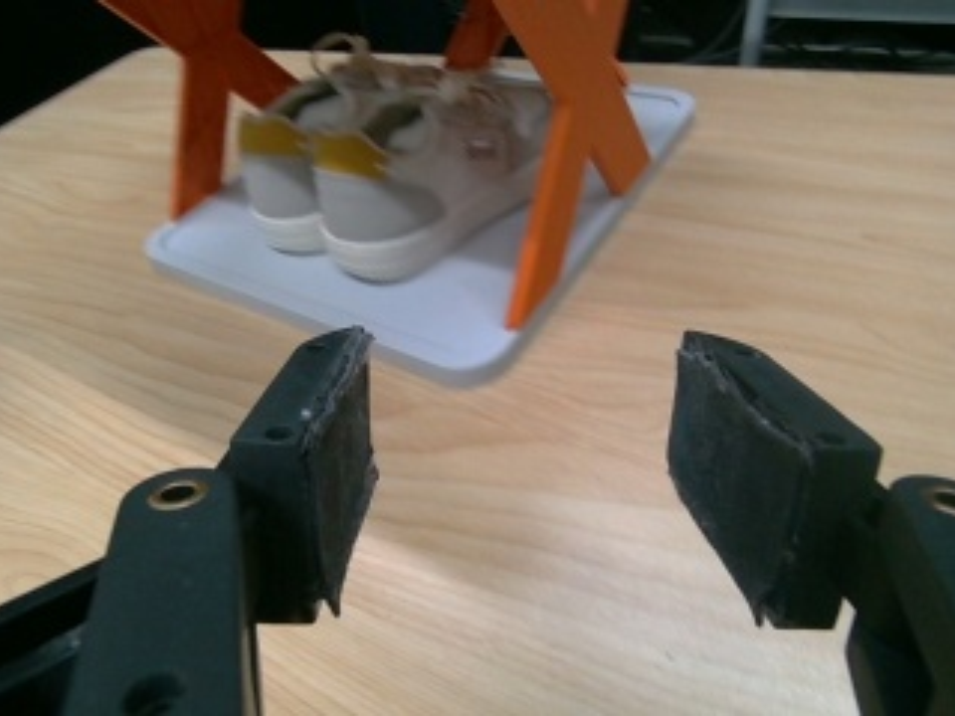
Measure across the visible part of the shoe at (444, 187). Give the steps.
Physical size ≈ 6.7 cm
Edge pixels: (403, 102), (467, 233)
Apparent size = √((467 − 403)² + (233 − 102)²) = 146 px
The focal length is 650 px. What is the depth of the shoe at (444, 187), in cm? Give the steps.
Depth = focal length × physical size ÷ apparent size = 650 × 6.7 ÷ 146 = 29.8 cm
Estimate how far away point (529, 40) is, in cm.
21.7
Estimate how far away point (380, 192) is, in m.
0.282
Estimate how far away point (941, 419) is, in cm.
22.6
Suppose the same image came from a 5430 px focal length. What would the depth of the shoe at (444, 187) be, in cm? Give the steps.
Depth = focal length × physical size ÷ apparent size = 5430 × 6.7 ÷ 146 = 249.2 cm
